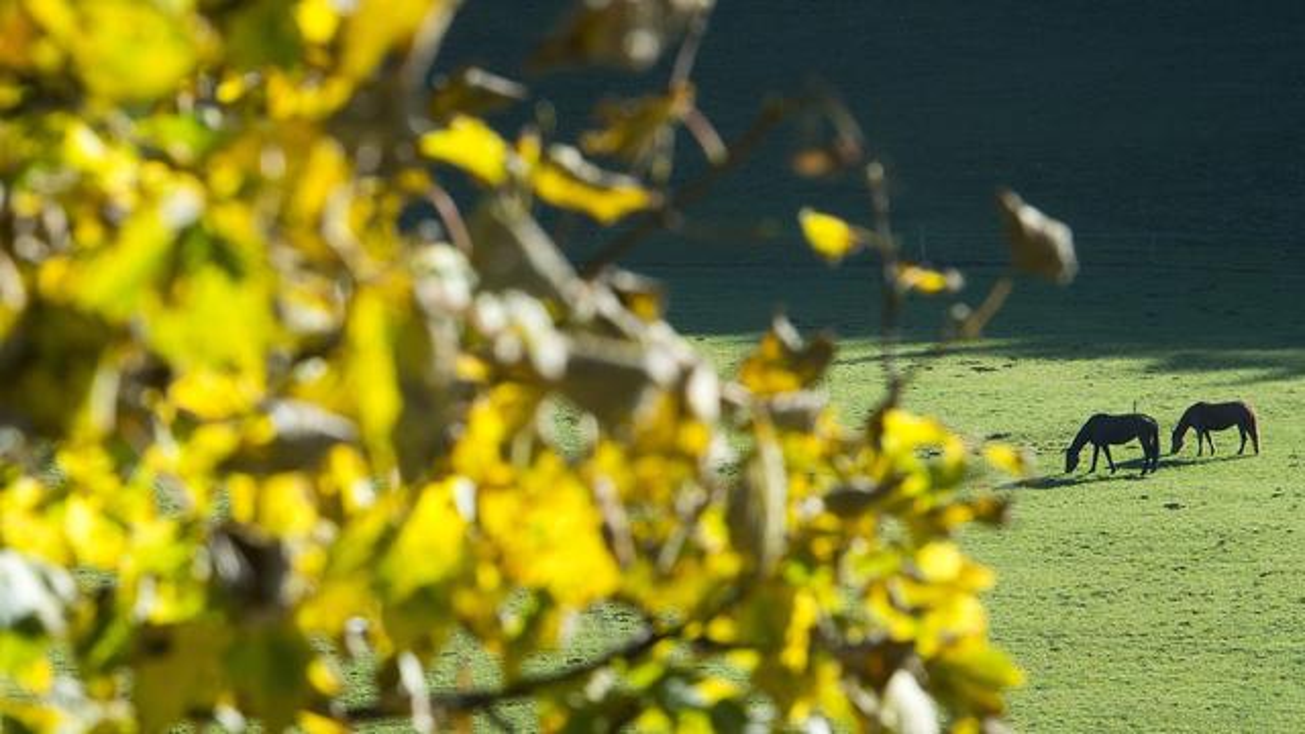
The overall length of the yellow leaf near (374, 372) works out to 11 centimeters.
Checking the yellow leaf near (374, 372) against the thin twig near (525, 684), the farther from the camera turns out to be the thin twig.
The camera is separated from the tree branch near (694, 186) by 263 centimeters.
